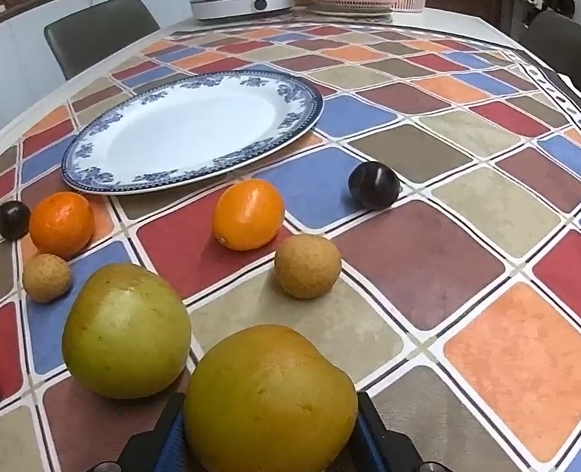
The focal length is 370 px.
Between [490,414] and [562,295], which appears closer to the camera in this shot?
[490,414]

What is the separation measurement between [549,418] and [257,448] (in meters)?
0.12

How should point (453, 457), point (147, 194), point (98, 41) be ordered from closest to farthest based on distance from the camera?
point (453, 457) < point (147, 194) < point (98, 41)

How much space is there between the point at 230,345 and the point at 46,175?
0.931 ft

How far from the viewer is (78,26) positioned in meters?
0.74

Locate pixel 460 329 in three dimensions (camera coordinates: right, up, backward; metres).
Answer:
(0.072, -0.037, -0.140)

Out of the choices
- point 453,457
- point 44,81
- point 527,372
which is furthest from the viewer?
point 44,81

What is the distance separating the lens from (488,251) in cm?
17.3

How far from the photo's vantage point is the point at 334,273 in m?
0.15

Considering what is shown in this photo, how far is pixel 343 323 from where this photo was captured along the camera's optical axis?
5.76 inches

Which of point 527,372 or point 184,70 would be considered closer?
point 527,372

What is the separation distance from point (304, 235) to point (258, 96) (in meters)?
0.21

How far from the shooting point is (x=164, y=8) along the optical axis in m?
1.56

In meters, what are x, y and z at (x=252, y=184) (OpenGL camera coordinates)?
(-0.018, 0.024, -0.174)

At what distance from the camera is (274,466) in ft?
0.26

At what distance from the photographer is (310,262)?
0.14 m

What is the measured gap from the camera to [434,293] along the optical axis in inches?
6.10

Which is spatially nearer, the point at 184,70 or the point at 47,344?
the point at 47,344

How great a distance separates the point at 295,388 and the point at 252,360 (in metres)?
0.01

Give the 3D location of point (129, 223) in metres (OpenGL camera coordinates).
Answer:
(-0.095, 0.010, -0.207)

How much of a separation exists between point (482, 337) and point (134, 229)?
18.9cm

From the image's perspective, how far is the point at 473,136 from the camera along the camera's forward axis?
0.27 m

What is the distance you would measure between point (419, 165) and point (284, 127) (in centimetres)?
9.5
